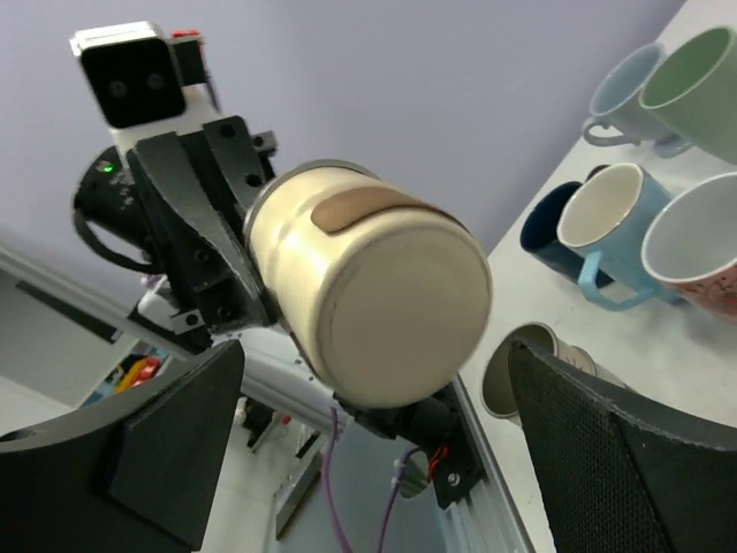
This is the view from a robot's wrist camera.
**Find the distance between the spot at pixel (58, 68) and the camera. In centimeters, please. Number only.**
66.4

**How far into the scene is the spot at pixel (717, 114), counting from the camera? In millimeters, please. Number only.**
365

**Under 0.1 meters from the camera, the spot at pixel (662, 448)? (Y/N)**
Y

